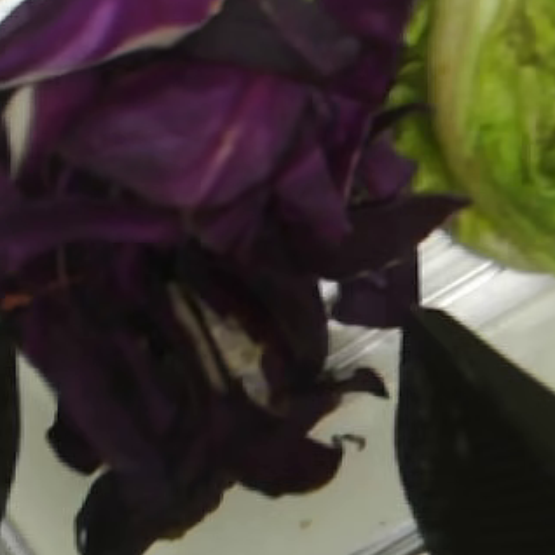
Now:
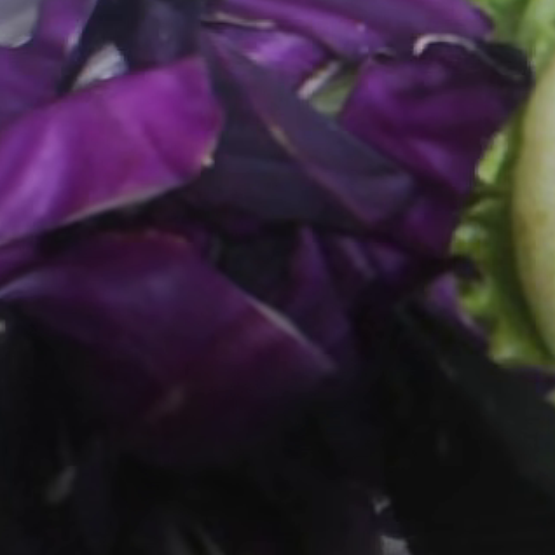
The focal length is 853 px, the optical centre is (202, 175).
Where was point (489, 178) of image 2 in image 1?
[412, 42]
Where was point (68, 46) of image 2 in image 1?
out of view
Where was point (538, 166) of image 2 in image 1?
[447, 33]
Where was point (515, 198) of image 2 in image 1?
[429, 57]
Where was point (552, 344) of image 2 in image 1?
[457, 170]
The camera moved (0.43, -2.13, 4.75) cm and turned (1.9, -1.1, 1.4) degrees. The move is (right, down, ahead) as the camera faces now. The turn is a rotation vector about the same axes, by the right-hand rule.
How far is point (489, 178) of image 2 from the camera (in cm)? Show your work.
Match in image 1: (412, 42)
Lens distortion: small
With the camera's turn undone = (412, 42) rotated by (-1.9, 1.1, -1.4) degrees = (425, 65)
Shift in y = 65 - 178 = -113 px
Pixels from centre = 65 - 175 = -110 px
Depth = (focal length * move down - pixels from centre * move ahead) / shift = (853 * (-2.13) - (-110) * 4.75) / (-113) = (-1816.89 - (-522.5)) / (-113) = -1294.39 / (-113) = 11.5 cm
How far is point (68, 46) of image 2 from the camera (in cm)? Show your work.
Match in image 1: out of view, so can't triangulate
Estimated depth ≈ 11.1 cm
